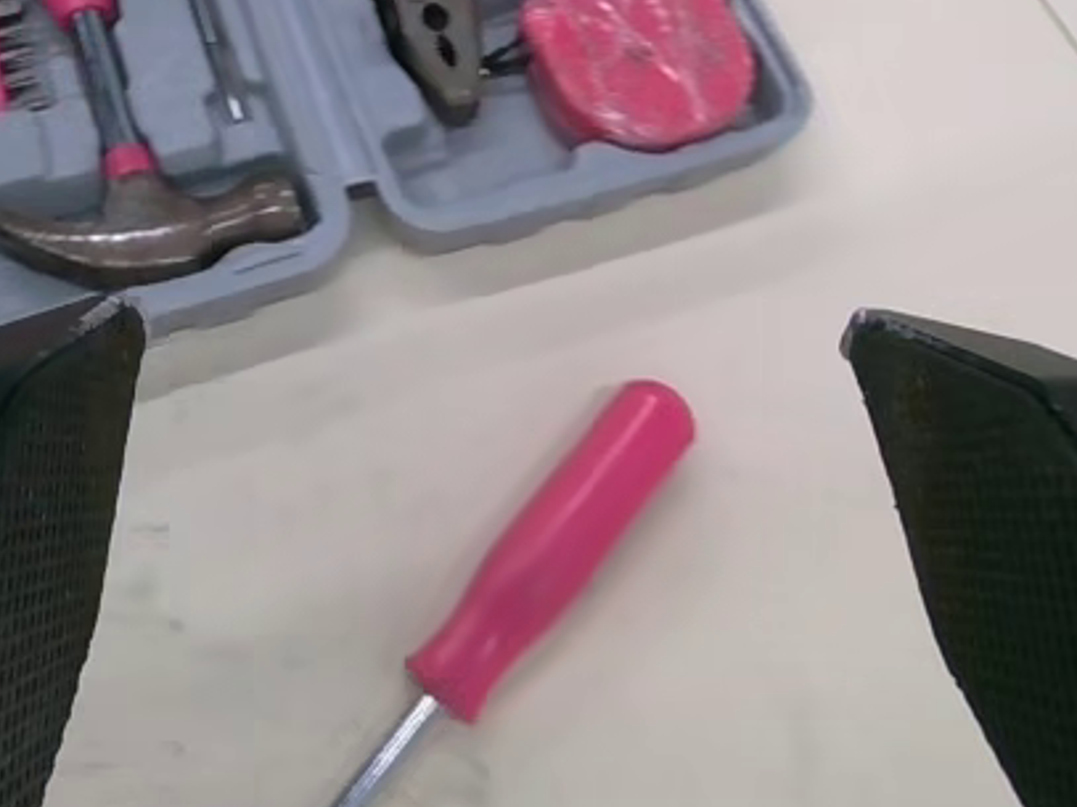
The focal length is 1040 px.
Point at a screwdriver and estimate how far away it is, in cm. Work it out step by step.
Location: (549, 551)
Endpoints: (448, 620), (508, 668)
Size in the image = √((508 − 448)² + (668 − 620)²) = 77 px
True size ≈ 1.5 cm
Depth = focal length × true size ÷ size in the image = 1040 × 1.5 ÷ 77 = 20.3 cm
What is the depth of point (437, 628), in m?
0.227
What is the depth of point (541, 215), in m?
0.257
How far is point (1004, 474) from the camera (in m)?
0.076
